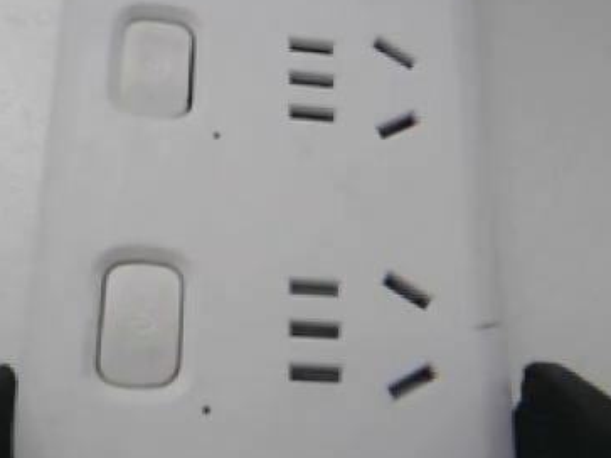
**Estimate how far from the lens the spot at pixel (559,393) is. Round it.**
11cm or so.

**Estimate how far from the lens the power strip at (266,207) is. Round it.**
12cm or so.

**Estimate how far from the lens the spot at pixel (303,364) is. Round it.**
12cm or so.

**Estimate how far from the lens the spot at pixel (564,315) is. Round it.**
16cm or so.

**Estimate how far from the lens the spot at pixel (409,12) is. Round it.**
14cm or so.

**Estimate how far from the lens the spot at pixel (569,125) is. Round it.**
18cm or so.

